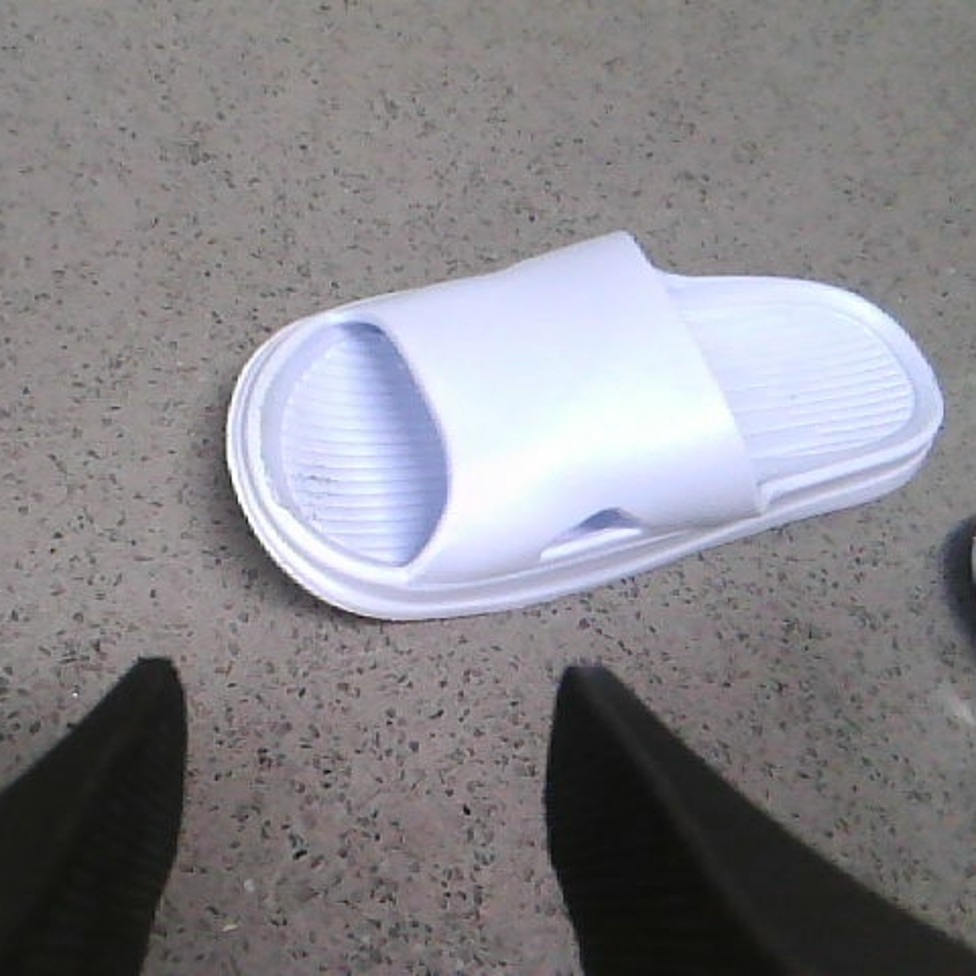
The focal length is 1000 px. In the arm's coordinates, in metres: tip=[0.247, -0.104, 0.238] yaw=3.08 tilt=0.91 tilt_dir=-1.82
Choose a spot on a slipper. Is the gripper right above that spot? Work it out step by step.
Slipper: at (554, 425)
Going straight down, the gripper lands at: (215, 874)
Error right in the image ≈ 0.066 m
Error up in the image ≈ 0.099 m
Image right, in the arm's axes = (cos(yaw), sin(yaw)) = (cos(3.08), sin(3.08)) = (-0.998, 0.062)
Image up, in the arm's axes = (-sin(yaw), cos(yaw)) = (-0.062, -0.998)
Move = error right * image right + error up * image up = 0.066 * (-0.998, 0.062) + 0.099 * (-0.062, -0.998) = (-0.072, -0.095) m
Target = tip + move = (0.247, -0.104) + (-0.072, -0.095) = (0.175, -0.199) m
Length of the move = sqrt((-0.072)^2 + (-0.095)^2) = 0.119 m
Lined up (within 0.02 m)? 0.119 >= 0.02, so no
